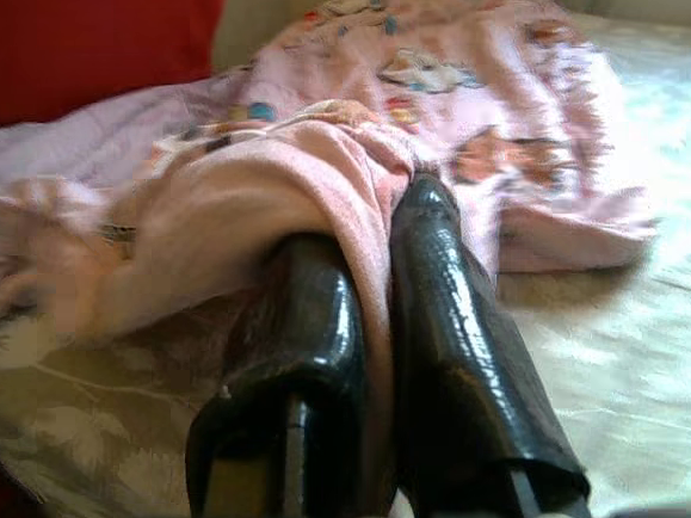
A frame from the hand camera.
Does the camera see point 297,94 at a greater distance than point 36,424? -> yes
Is distance camera to point 338,267 smaller than 3 cm? -> no
ok so point 337,195 and point 429,123, which one is further away from the camera in this shot -> point 429,123
Of point 488,149 and point 640,228, which one is farther from the camera? -> point 488,149
